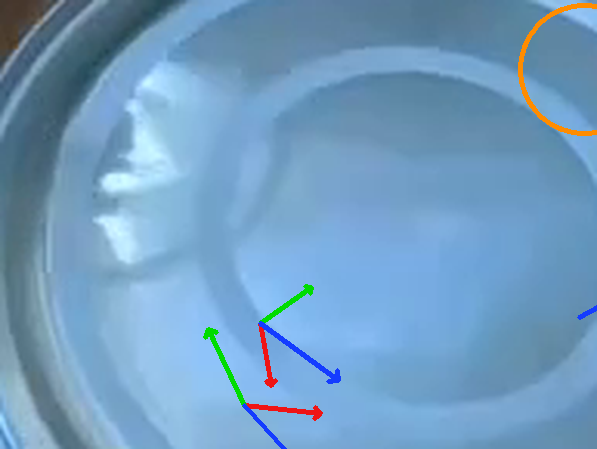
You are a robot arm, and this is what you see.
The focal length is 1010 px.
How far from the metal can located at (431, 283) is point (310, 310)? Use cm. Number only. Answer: 1.0
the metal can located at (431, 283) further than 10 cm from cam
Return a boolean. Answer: False
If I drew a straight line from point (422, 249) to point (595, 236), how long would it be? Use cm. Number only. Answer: 1.5
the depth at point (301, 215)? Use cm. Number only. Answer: 8.6
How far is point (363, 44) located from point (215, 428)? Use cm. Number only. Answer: 3.7
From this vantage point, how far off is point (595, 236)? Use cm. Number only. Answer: 8.5
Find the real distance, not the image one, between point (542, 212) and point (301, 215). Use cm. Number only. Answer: 2.1
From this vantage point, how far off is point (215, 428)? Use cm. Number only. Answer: 7.8
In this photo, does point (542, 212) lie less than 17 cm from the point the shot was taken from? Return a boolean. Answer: True
